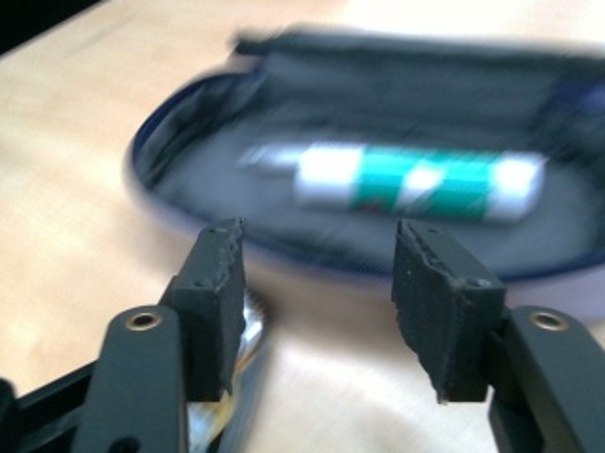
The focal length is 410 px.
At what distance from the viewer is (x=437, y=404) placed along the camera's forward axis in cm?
14.4

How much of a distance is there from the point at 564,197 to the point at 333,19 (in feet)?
0.824

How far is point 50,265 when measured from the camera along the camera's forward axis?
210 mm

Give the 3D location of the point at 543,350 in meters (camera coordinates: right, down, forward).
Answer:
(0.034, 0.018, 0.059)

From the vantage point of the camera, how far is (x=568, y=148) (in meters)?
0.196

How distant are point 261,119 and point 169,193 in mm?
85

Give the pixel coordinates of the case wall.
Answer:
[587,284]

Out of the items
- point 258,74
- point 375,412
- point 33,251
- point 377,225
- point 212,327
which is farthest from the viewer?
point 258,74

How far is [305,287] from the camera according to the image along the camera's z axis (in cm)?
18.2

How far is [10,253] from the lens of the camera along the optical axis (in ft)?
0.718

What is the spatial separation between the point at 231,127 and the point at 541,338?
21.6cm

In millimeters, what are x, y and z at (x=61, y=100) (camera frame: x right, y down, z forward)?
(-195, -102, 322)

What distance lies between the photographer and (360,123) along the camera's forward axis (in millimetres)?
232

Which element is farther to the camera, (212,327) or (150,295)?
(150,295)

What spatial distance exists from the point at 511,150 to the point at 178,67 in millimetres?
258

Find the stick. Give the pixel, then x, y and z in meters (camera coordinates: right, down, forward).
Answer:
(420, 184), at (0.050, -0.018, 0.176)

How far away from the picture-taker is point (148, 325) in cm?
6.5

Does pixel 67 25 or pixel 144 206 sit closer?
pixel 144 206

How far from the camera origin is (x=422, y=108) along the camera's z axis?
8.52 inches
